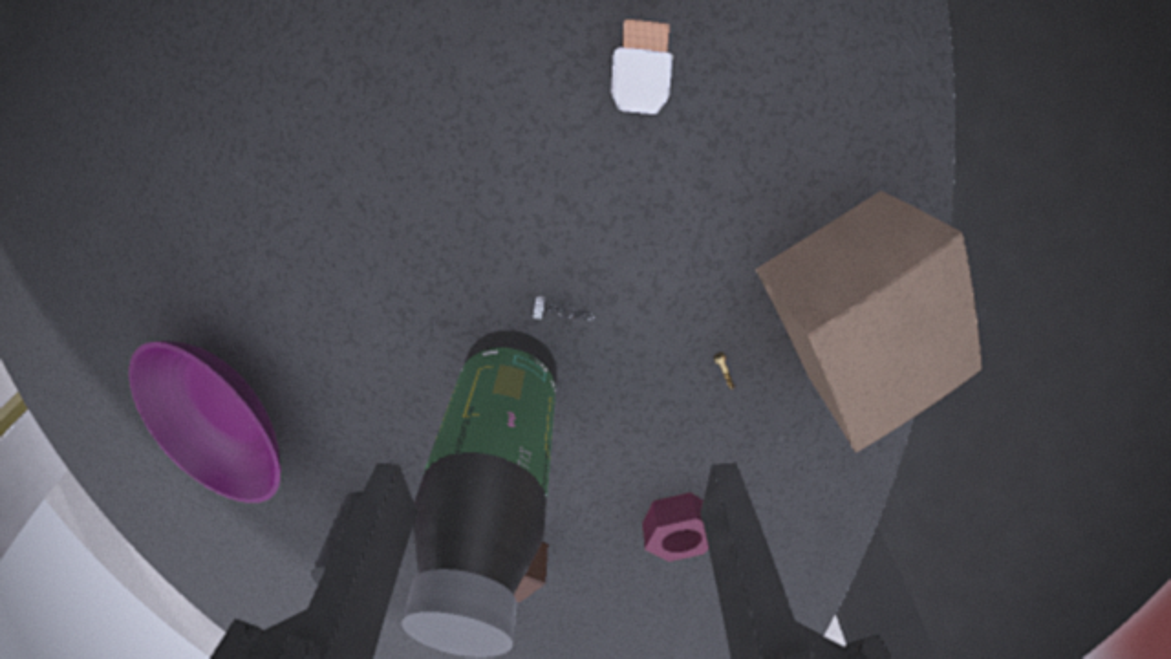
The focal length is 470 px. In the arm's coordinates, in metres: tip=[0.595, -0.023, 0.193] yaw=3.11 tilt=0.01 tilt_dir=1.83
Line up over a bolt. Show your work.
Bolt: pixel (560, 310)
Spot straight below the gripper: (566, 313)
Offset right in the picture ≈ -0.002 m
Offset up in the picture ≈ 0.005 m
Picture right, in the arm's axes = (cos(yaw), sin(yaw)) = (cos(3.11), sin(3.11)) = (-1.000, 0.032)
Picture up, in the arm's axes = (-sin(yaw), cos(yaw)) = (-0.032, -1.000)
Move = offset right · picture right + offset up · picture up = -0.002 · (-1.000, 0.032) + 0.005 · (-0.032, -1.000) = (0.002, -0.005) m
New position = tip + move = (0.595, -0.023) + (0.002, -0.005) = (0.597, -0.028) m
Distance to move = √(0.002² + (-0.005)²) = 0.005 m
Lined up to begin with (within 0.02 m)? 0.005 < 0.02, so yes
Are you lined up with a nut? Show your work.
Nut: pixel (676, 518)
Spot straight below the gripper: (566, 313)
Offset right in the picture ≈ 0.056 m
Offset up in the picture ≈ -0.119 m
Picture right, in the arm's axes = (cos(yaw), sin(yaw)) = (cos(3.11), sin(3.11)) = (-1.000, 0.032)
Picture up, in the arm's axes = (-sin(yaw), cos(yaw)) = (-0.032, -1.000)
Move = offset right · picture right + offset up · picture up = 0.056 · (-1.000, 0.032) + (-0.119) · (-0.032, -1.000) = (-0.052, 0.121) m
New position = tip + move = (0.595, -0.023) + (-0.052, 0.121) = (0.543, 0.098) m
Distance to move = √((-0.052)² + 0.121²) = 0.132 m
Lined up (within 0.02 m)? 0.132 ≥ 0.02, so no
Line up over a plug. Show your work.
Plug: pixel (643, 68)
Spot straight below the gripper: (566, 313)
Offset right in the picture ≈ 0.029 m
Offset up in the picture ≈ 0.099 m
Picture right, in the arm's axes = (cos(yaw), sin(yaw)) = (cos(3.11), sin(3.11)) = (-1.000, 0.032)
Picture up, in the arm's axes = (-sin(yaw), cos(yaw)) = (-0.032, -1.000)
Move = offset right · picture right + offset up · picture up = 0.029 · (-1.000, 0.032) + 0.099 · (-0.032, -1.000) = (-0.032, -0.098) m
New position = tip + move = (0.595, -0.023) + (-0.032, -0.098) = (0.563, -0.121) m
Distance to move = √((-0.032)² + (-0.098)²) = 0.103 m
Lined up to begin with (within 0.02 m)? 0.103 ≥ 0.02, so no
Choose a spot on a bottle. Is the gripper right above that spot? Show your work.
Bottle: pixel (483, 496)
Spot straight below the gripper: (566, 313)
Offset right in the picture ≈ -0.021 m
Offset up in the picture ≈ -0.010 m
Picture right, in the arm's axes = (cos(yaw), sin(yaw)) = (cos(3.11), sin(3.11)) = (-1.000, 0.032)
Picture up, in the arm's axes = (-sin(yaw), cos(yaw)) = (-0.032, -1.000)
Move = offset right · picture right + offset up · picture up = -0.021 · (-1.000, 0.032) + (-0.010) · (-0.032, -1.000) = (0.021, 0.009) m
New position = tip + move = (0.595, -0.023) + (0.021, 0.009) = (0.616, -0.014) m
Distance to move = √(0.021² + 0.009²) = 0.023 m
Lined up (within 0.02 m)? 0.023 ≥ 0.02, so no
